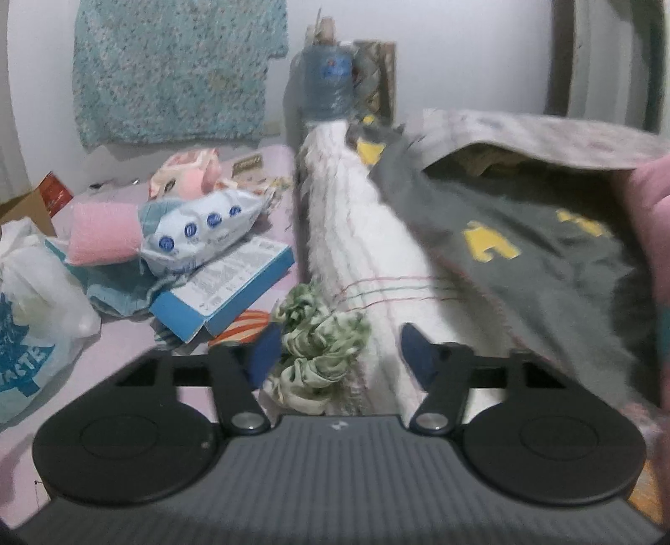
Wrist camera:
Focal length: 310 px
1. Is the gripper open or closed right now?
Open
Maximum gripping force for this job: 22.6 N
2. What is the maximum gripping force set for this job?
The maximum gripping force is set to 22.6 N.
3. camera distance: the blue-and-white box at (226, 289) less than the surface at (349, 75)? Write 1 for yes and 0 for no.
1
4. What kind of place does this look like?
A cluttered room in a home
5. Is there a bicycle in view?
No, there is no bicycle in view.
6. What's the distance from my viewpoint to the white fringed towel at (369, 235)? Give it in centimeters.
25.0 cm.
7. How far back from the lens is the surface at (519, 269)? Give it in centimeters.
20.3 cm.
